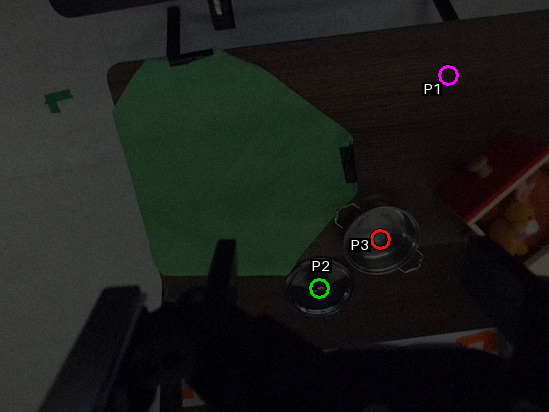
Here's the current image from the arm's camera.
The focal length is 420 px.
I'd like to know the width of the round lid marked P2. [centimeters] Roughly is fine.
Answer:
9 centimeters
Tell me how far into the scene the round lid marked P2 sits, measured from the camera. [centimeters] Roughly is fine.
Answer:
58 centimeters
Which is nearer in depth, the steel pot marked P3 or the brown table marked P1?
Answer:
the brown table
